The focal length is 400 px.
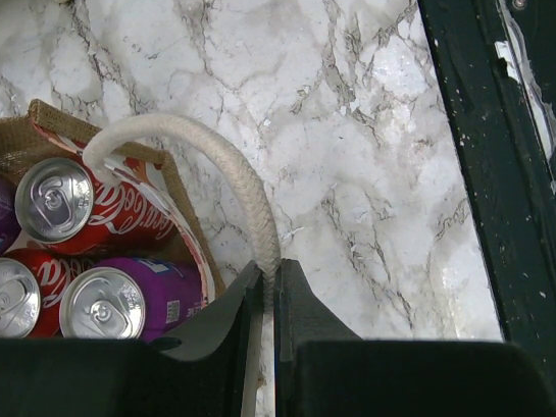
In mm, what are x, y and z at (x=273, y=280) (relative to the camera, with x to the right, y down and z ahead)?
(-1, 23, 125)

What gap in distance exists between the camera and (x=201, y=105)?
1.217 ft

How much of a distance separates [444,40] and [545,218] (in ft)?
0.565

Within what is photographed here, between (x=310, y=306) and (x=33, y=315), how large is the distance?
0.214 meters

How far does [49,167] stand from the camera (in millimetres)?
251

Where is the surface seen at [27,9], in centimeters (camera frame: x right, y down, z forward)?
(-25.6, -20.3, 41.9)

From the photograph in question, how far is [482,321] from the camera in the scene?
304 millimetres

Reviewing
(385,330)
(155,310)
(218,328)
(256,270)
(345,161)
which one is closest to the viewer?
(218,328)

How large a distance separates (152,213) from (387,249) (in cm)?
18.5

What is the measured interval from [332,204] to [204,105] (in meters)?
0.148

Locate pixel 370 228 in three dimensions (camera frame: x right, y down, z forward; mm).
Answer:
(77, 17, 329)

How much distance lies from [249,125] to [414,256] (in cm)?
18.1

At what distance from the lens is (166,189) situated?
0.341m

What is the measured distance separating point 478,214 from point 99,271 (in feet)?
0.925

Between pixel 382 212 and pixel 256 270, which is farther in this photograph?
pixel 382 212

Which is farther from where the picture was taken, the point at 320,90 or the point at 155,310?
the point at 320,90

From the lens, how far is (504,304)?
11.94 inches

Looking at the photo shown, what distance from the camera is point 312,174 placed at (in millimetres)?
344

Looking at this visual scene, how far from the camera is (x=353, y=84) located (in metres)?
0.351

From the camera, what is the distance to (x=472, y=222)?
31.6 cm

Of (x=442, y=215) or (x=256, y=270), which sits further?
(x=442, y=215)

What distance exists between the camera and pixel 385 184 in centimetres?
33.3

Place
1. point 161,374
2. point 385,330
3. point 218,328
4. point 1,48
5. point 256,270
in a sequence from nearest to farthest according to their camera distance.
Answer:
point 161,374
point 218,328
point 256,270
point 385,330
point 1,48
